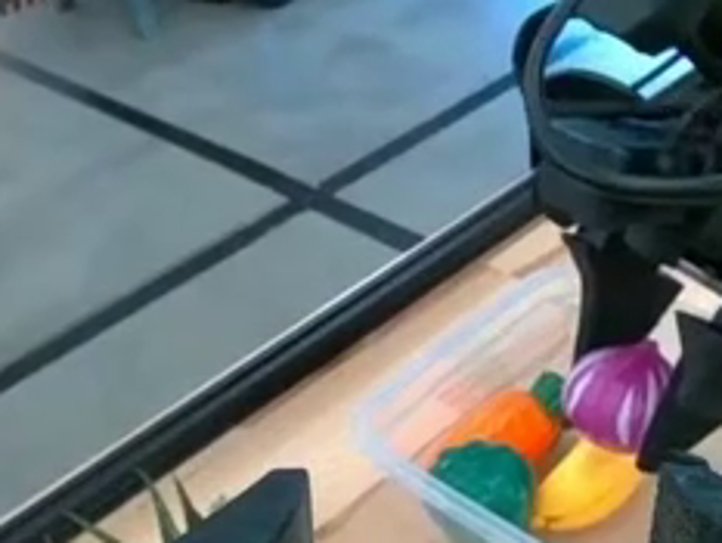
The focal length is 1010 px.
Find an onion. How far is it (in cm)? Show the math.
Position in the image: (615, 386)
Endpoints: (591, 438), (635, 345)
Size in the image = √((635 − 591)² + (438 − 345)²) = 103 px
Actual size ≈ 4.4 cm
Distance from the camera = focal length × actual size / size in the image = 1010 × 4.4 / 103 = 43.1 cm
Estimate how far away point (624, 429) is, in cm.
41.5
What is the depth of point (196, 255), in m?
2.324
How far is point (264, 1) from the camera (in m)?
3.530
